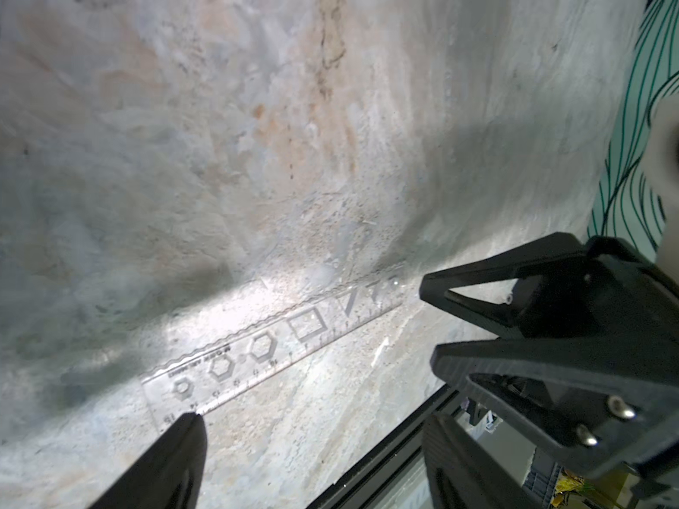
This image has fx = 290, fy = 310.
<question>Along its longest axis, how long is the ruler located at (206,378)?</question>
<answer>about 15.6 centimetres</answer>
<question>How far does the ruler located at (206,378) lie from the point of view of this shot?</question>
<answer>about 12.9 centimetres</answer>
